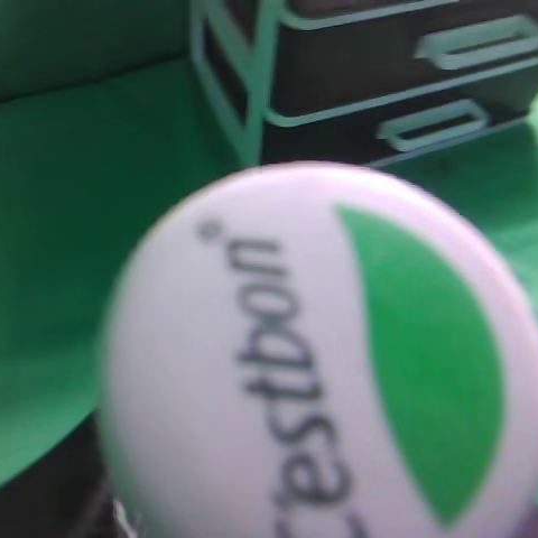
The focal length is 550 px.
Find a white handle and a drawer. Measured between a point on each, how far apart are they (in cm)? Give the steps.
White handle: at (480, 44), depth ≈ 46.4 cm
Drawer: at (402, 129), depth ≈ 54.0 cm
Difference in the image plane ≈ 6.8 cm
Depth difference = 54.0 - 46.4 = 7.6 cm
Total distance = √(difference in the image plane² + depth difference²) = √(6.8² + 7.6²) = 10.2 cm
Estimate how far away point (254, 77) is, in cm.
47.3
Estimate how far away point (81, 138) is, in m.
0.588
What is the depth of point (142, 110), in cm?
61.8
